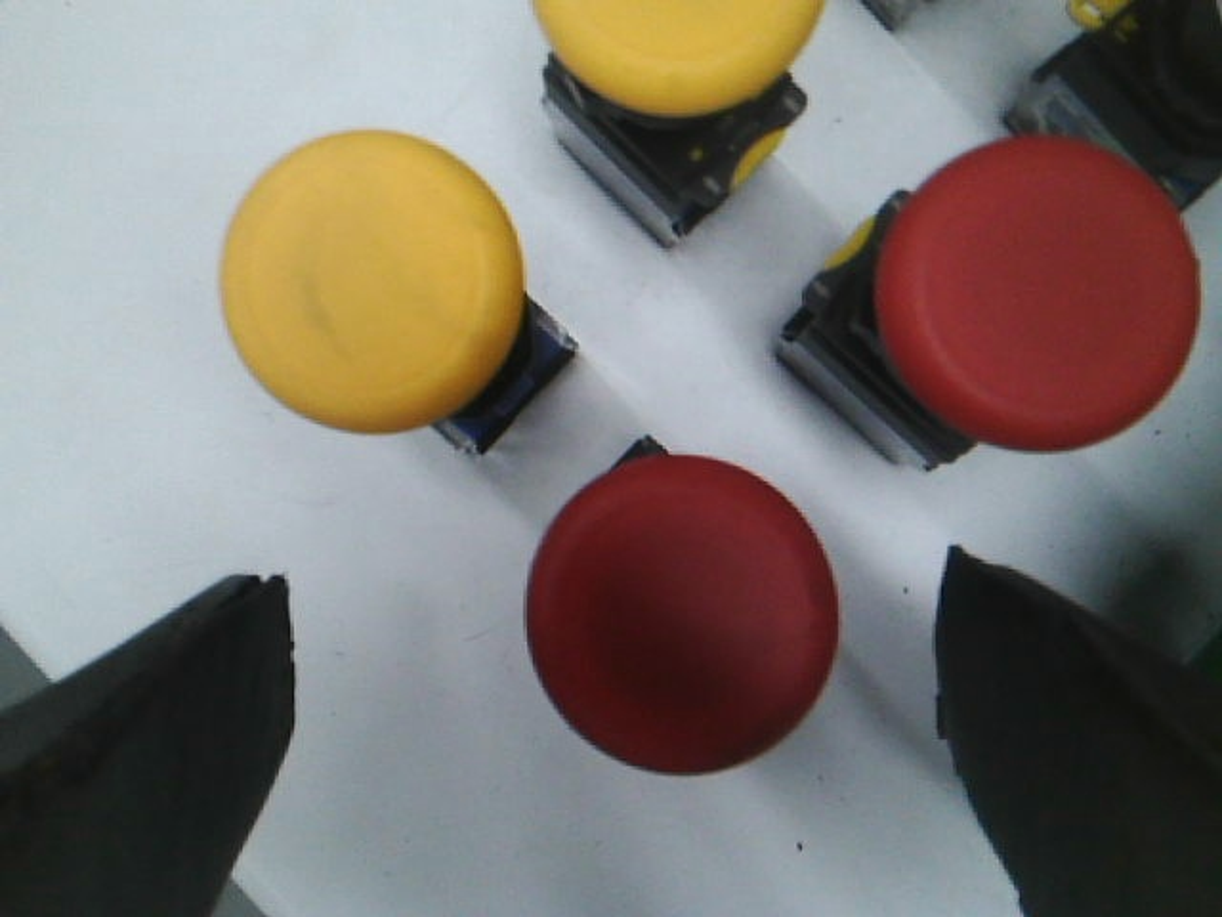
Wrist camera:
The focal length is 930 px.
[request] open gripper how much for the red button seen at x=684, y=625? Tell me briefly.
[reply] The breadth of the red button seen at x=684, y=625 is about 37mm.
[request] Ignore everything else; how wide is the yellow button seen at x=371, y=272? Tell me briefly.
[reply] To grasp the yellow button seen at x=371, y=272, the gripper must open about 37mm.
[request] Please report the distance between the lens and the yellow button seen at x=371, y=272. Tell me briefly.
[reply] The yellow button seen at x=371, y=272 lies at roughly 115mm from the camera.
